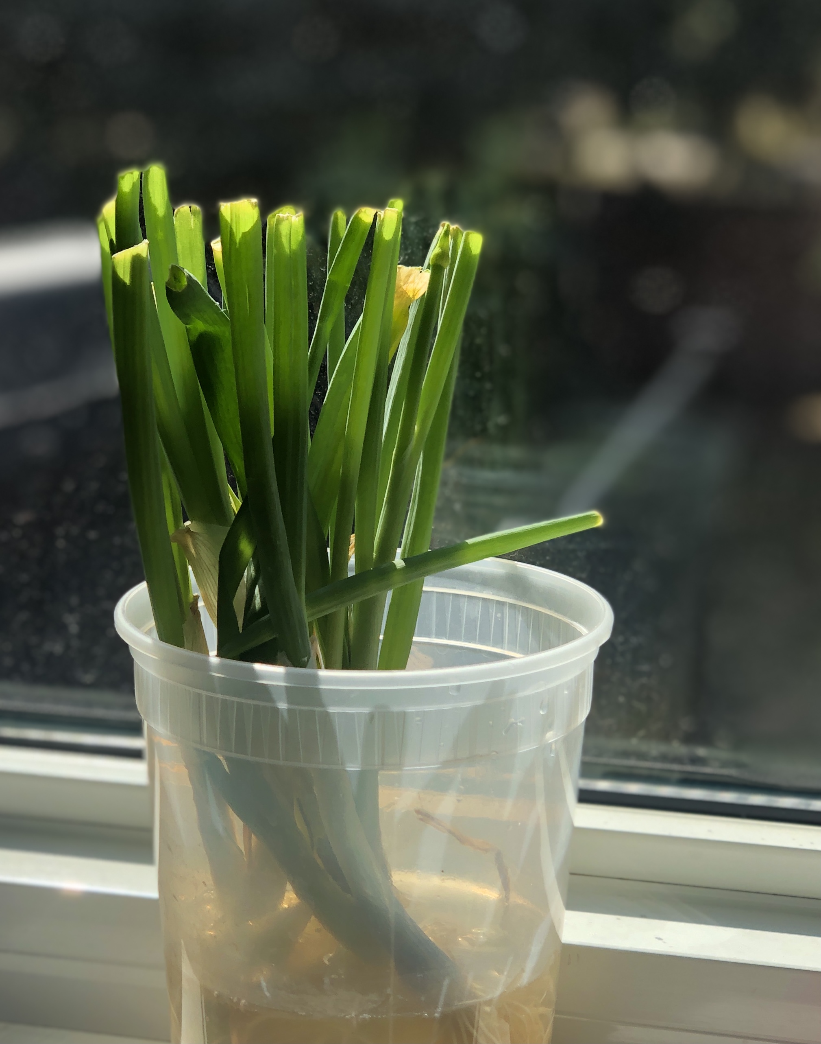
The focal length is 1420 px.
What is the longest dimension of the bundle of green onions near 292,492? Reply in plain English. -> The real-world length of the bundle of green onions near 292,492 comes to approximately 18.1 cm.
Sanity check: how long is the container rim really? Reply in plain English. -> The overall length of the container rim works out to 11.0 cm.
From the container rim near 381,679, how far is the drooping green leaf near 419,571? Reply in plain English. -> distance from the container rim near 381,679 to the drooping green leaf near 419,571 is roughly 3.2 cm
